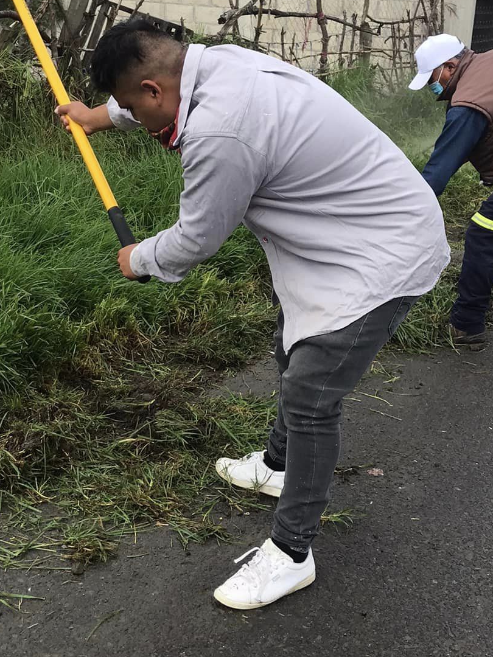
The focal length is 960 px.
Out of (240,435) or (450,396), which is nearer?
(240,435)

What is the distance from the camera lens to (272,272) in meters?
2.78

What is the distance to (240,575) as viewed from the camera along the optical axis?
2.82 meters

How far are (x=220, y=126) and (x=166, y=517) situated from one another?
141cm

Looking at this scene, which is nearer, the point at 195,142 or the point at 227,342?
the point at 195,142

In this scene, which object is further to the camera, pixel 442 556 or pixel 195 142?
pixel 442 556

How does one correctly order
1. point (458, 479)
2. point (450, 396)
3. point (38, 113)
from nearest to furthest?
point (458, 479), point (450, 396), point (38, 113)

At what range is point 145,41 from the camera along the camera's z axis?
242 centimetres

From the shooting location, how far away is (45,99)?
18.6ft

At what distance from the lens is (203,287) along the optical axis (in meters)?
4.75

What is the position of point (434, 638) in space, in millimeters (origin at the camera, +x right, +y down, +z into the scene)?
(512, 847, 2730)

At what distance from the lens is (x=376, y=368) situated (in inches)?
182

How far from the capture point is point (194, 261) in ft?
8.42

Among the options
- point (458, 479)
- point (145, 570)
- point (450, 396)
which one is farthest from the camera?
point (450, 396)

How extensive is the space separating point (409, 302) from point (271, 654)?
3.34ft

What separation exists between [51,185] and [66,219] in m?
0.46

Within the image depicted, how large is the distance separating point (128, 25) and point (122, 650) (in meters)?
1.65

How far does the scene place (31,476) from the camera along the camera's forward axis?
130 inches

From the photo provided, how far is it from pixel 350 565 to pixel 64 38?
432cm

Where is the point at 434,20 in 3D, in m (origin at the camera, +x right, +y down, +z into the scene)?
(2.21, -3.61, 11.18)

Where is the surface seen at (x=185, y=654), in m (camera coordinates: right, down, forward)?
(-0.16, 0.86, 2.58)

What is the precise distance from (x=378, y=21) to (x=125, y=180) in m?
5.05

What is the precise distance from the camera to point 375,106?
8447 mm
